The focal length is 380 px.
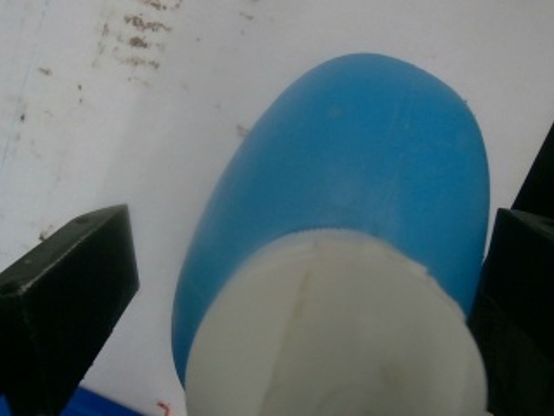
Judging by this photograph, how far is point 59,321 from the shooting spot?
69 mm

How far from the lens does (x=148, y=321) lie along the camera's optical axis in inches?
9.42

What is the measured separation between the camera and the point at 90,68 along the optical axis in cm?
22.2

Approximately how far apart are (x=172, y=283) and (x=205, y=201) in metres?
0.056

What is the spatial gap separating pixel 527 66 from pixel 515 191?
7.0 centimetres

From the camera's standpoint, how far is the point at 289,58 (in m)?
0.216

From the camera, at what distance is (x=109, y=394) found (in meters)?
0.246

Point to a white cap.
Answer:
(333, 333)

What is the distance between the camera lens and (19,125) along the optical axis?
0.750ft

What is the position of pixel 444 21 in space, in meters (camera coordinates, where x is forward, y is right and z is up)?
(0.209, 0.093, 0.104)

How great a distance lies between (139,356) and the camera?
0.795 ft

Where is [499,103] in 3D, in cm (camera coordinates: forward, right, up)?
(21.3, 12.6, 5.9)

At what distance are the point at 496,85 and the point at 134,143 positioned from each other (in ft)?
0.698

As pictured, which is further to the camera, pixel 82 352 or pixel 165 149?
pixel 165 149

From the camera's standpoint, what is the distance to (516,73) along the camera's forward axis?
0.211 meters

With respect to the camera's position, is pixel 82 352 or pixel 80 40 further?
pixel 80 40
